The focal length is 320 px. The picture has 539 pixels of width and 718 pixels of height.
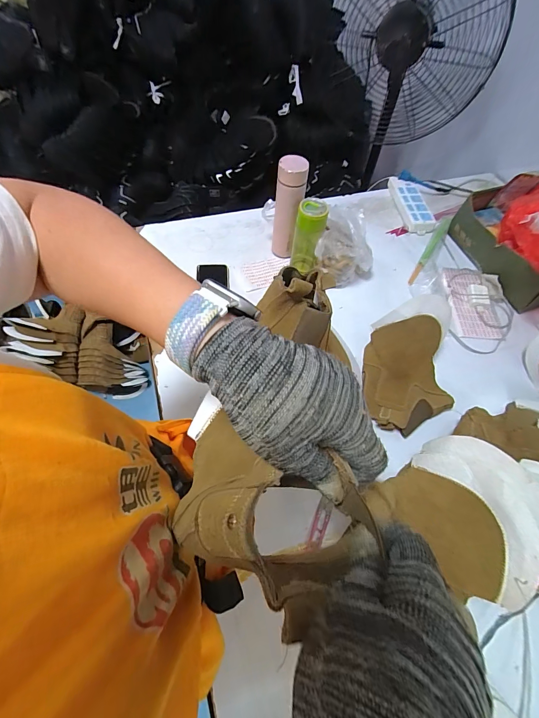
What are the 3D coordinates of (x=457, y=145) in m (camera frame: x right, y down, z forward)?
(0.824, -0.939, 1.420)

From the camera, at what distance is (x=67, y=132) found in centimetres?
142.3

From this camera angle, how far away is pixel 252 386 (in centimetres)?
18.7

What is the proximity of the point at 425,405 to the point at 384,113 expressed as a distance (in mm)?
1168

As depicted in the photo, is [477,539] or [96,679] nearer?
[96,679]

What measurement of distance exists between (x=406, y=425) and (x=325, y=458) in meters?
0.468

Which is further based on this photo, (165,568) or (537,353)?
(537,353)

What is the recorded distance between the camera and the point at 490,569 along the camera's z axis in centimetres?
38.2

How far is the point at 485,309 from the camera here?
80.7 centimetres

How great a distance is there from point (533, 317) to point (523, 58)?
107.3cm

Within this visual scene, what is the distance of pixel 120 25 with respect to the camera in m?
1.324

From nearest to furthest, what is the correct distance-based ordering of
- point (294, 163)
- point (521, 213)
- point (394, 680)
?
1. point (394, 680)
2. point (294, 163)
3. point (521, 213)

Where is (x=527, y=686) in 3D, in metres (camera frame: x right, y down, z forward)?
(0.371, 0.472, 0.465)

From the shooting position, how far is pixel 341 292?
831mm

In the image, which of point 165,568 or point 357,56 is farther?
point 357,56

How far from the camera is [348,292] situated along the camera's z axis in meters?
0.836

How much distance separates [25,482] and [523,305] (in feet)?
3.261

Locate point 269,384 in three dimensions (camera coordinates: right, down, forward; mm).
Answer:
(0, 15, 187)

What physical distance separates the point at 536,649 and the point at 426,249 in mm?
867

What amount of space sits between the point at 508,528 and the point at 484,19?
1.309 metres

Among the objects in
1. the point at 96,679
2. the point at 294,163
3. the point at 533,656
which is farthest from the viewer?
the point at 294,163

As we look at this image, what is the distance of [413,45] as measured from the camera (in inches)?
39.40

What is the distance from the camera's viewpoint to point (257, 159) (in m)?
1.593
